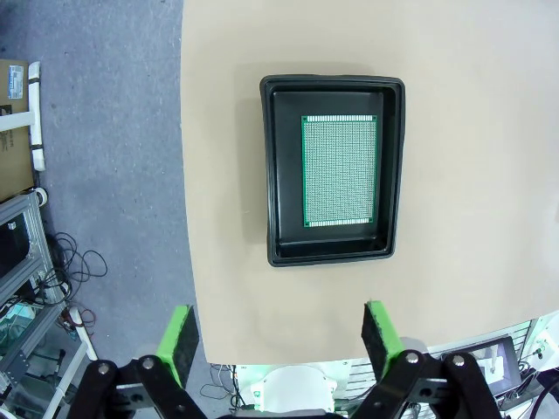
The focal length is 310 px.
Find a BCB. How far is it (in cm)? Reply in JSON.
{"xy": [340, 171], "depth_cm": 32.5}
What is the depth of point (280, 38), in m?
0.277
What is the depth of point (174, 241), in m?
1.277
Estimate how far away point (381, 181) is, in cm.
32.6
